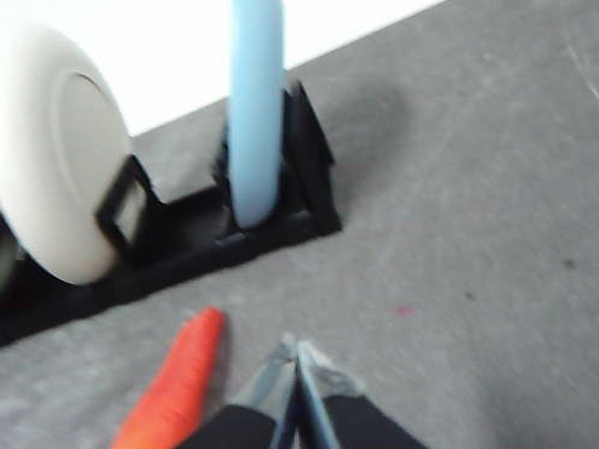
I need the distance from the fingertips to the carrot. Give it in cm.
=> 17.5
